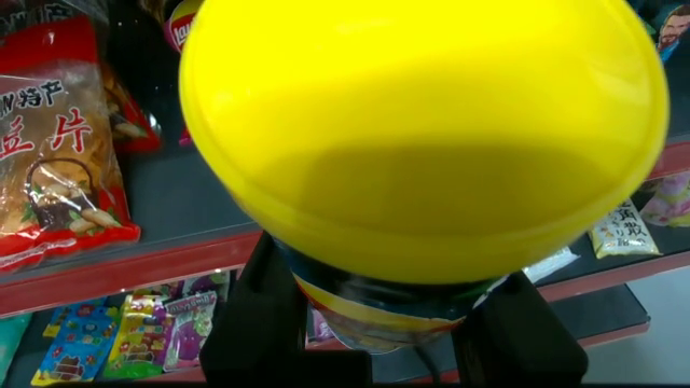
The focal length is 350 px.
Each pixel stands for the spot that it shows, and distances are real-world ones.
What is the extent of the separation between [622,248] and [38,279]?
1.00m

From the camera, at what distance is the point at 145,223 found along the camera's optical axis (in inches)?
15.43

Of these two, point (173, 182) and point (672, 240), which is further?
point (672, 240)

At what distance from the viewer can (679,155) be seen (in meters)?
0.39

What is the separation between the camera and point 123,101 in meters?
0.46

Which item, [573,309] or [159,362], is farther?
[573,309]

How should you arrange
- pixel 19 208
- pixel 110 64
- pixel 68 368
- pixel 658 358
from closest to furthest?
pixel 19 208 < pixel 110 64 < pixel 68 368 < pixel 658 358

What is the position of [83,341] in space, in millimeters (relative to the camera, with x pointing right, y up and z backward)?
(-540, -296, -726)

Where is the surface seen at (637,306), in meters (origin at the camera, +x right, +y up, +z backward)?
(0.911, -0.334, -1.080)

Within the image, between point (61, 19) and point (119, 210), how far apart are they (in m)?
0.25

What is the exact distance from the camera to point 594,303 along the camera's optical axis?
1.09m

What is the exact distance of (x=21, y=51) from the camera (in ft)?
1.31

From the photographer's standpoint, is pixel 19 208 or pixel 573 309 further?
pixel 573 309

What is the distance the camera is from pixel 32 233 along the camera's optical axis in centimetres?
36.7

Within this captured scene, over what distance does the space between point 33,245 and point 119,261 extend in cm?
9.3

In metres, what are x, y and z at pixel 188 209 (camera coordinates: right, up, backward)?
(-0.177, -0.012, -0.400)

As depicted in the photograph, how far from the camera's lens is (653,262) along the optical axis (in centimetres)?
76.0

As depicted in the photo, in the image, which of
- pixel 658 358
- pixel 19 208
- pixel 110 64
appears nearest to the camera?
pixel 19 208

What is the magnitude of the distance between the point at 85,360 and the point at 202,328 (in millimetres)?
243

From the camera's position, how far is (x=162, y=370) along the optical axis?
0.69 metres

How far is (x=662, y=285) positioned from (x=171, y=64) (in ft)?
5.26

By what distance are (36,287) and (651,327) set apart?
1542 mm

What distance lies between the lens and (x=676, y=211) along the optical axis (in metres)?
0.77
